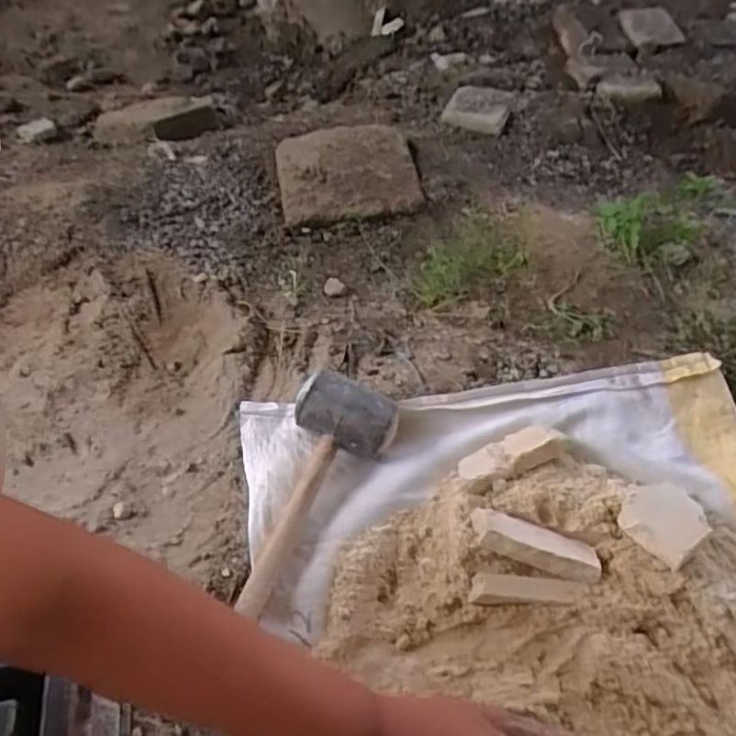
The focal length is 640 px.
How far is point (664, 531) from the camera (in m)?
0.55
